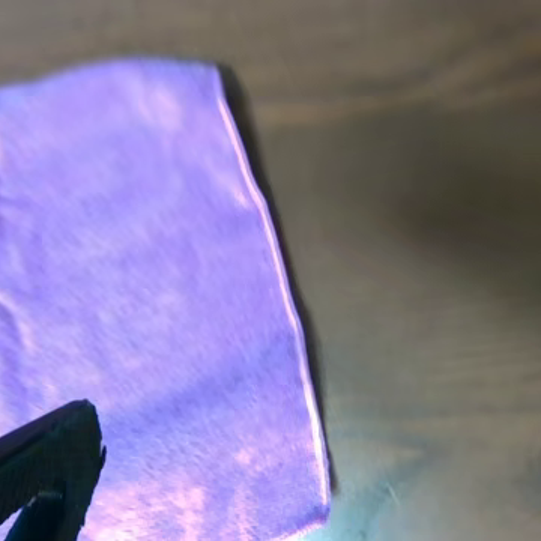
> Is it a move to the right to line the TCP up with the lilac cloth at 68,277?
No.
> Question for the scene: gripper goes 30 cm ahead in its facing direction — is the lilac cloth at 68,277 still beyond it?
No.
